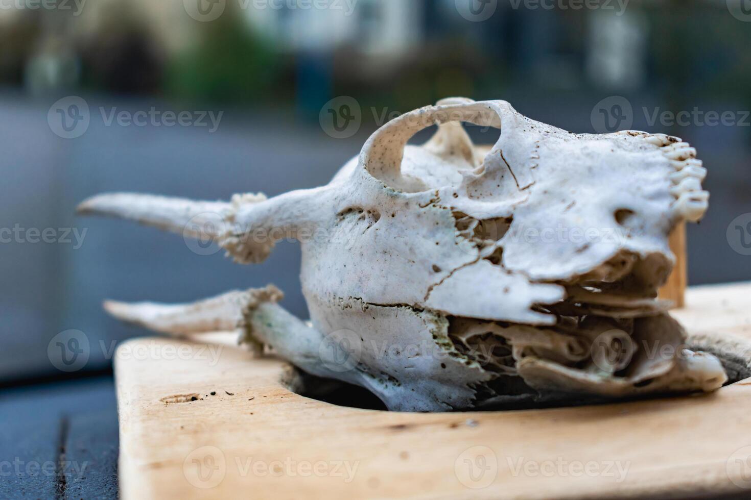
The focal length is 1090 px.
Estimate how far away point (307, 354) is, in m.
0.451
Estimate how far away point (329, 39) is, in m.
0.664
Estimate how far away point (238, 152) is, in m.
0.669
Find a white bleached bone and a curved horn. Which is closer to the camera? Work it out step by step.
White bleached bone: at (464, 264), depth: about 39.3 cm
Curved horn: at (216, 217), depth: about 47.2 cm
Depths: 39.3 < 47.2
Closer: white bleached bone
